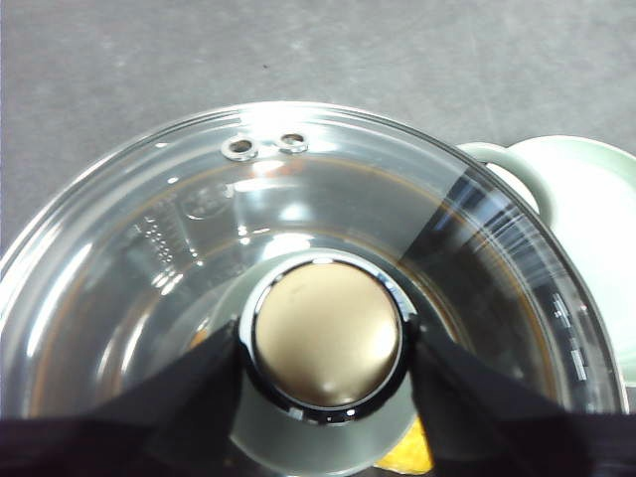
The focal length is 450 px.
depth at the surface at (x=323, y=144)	19cm
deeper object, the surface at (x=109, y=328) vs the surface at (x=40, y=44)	the surface at (x=40, y=44)
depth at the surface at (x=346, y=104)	40cm
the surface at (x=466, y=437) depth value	9cm
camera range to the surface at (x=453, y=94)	42cm
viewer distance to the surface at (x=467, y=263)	20cm
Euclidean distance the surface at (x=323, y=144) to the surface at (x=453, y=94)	27cm
